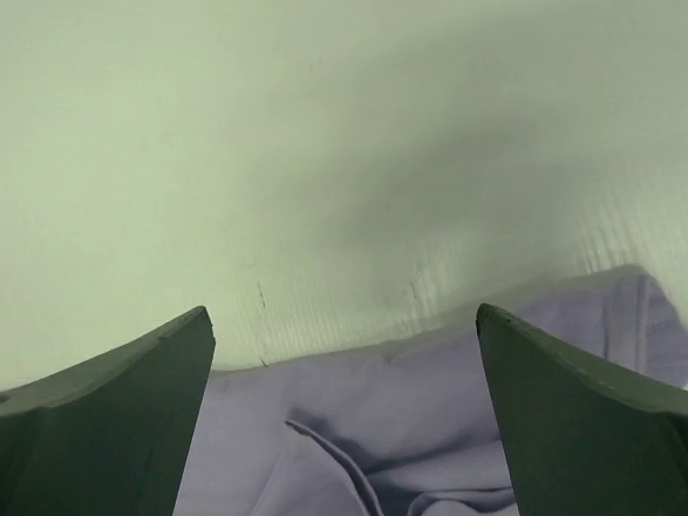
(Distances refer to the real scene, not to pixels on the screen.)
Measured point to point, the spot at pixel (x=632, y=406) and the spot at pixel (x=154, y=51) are 28.6 cm apart.
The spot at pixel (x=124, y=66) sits 27.3 cm from the camera.
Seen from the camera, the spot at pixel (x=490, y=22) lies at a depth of 19.9 cm.
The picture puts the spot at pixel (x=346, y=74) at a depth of 22.6 cm.
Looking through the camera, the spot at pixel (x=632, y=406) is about 7.0 cm away.
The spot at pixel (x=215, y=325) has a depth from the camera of 27.5 cm.
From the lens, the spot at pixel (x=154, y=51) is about 26.4 cm away.
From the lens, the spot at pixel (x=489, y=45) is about 20.0 cm away.
